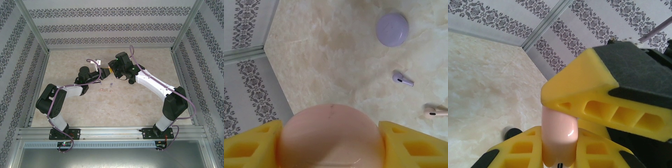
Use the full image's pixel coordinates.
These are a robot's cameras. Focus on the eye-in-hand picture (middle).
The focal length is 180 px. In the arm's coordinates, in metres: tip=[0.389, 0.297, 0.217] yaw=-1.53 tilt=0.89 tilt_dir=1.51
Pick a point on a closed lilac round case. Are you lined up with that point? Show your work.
Closed lilac round case: at (392, 30)
Spot straight below the gripper: (331, 131)
Error right in the picture: about -0.085 m (as if seen from straight overhead; perspective puts the point's pixel right of the landing spot)
Error up in the picture: about 0.017 m
Picture right, in the arm's axes = (cos(yaw), sin(yaw)) = (cos(-1.53), sin(-1.53)) = (0.041, -0.999)
Picture up, in the arm's axes = (-sin(yaw), cos(yaw)) = (0.999, 0.041)
Move = error right * picture right + error up * picture up = -0.085 * (0.041, -0.999) + 0.017 * (0.999, 0.041) = (0.013, 0.086) m
Target = tip + move = (0.389, 0.297) + (0.013, 0.086) = (0.402, 0.383) m
Length of the move = sqrt(0.013^2 + 0.086^2) = 0.087 m
Lined up (within 0.02 m)? 0.087 >= 0.02, so no
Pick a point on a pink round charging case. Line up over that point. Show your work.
Pink round charging case: at (332, 139)
Spot straight below the gripper: (331, 131)
Error right in the picture: about 0.013 m
Error up in the picture: about 0.010 m (as if seen from straight overhead; perspective puts the point's pixel below the landing spot)
Picture right, in the arm's axes = (cos(yaw), sin(yaw)) = (cos(-1.53), sin(-1.53)) = (0.041, -0.999)
Picture up, in the arm's axes = (-sin(yaw), cos(yaw)) = (0.999, 0.041)
Move = error right * picture right + error up * picture up = 0.013 * (0.041, -0.999) + 0.010 * (0.999, 0.041) = (0.011, -0.013) m
Target = tip + move = (0.389, 0.297) + (0.011, -0.013) = (0.400, 0.284) m
Length of the move = sqrt(0.011^2 + (-0.013)^2) = 0.017 m
Lined up to begin with (within 0.02 m)? 0.017 < 0.02, so yes
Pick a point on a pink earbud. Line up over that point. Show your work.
Pink earbud: at (436, 112)
Spot straight below the gripper: (331, 131)
Error right in the picture: about -0.009 m (as if seen from straight overhead; perspective puts the point's pixel right of the landing spot)
Error up in the picture: about -0.086 m (as if seen from straight overhead; perspective puts the point's pixel above the landing spot)
Picture right, in the arm's axes = (cos(yaw), sin(yaw)) = (cos(-1.53), sin(-1.53)) = (0.041, -0.999)
Picture up, in the arm's axes = (-sin(yaw), cos(yaw)) = (0.999, 0.041)
Move = error right * picture right + error up * picture up = -0.009 * (0.041, -0.999) + (-0.086) * (0.999, 0.041) = (-0.086, 0.005) m
Target = tip + move = (0.389, 0.297) + (-0.086, 0.005) = (0.303, 0.302) m
Length of the move = sqrt((-0.086)^2 + 0.005^2) = 0.086 m
Lined up to begin with (within 0.02 m)? 0.086 >= 0.02, so no
